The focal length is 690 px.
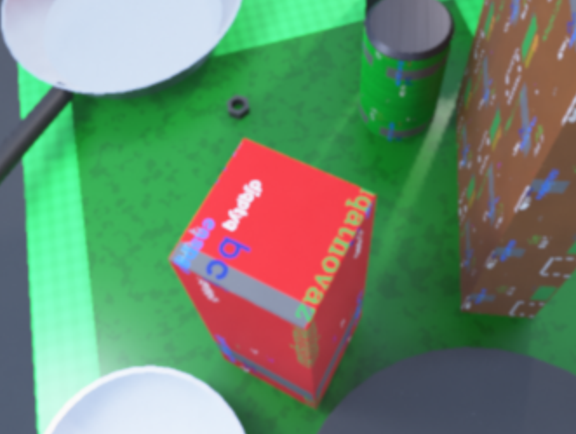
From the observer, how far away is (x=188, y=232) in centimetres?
34.6

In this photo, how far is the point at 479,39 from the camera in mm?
512

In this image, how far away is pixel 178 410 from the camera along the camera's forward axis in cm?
50.8

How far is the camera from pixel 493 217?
43.5cm

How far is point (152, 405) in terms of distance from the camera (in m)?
0.509

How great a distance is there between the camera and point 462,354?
1.676 feet
